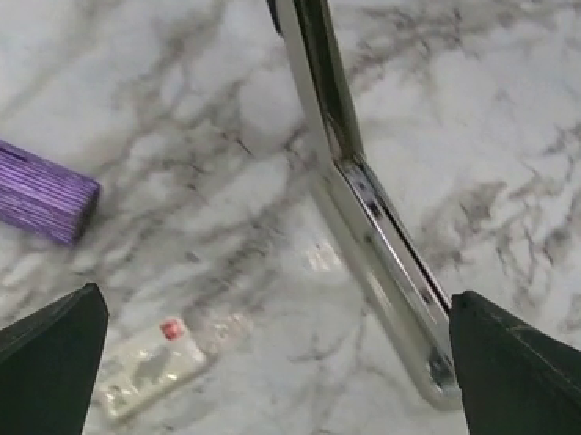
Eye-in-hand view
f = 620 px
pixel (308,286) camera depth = 35 cm.
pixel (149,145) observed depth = 36 cm.
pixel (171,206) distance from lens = 35 cm.
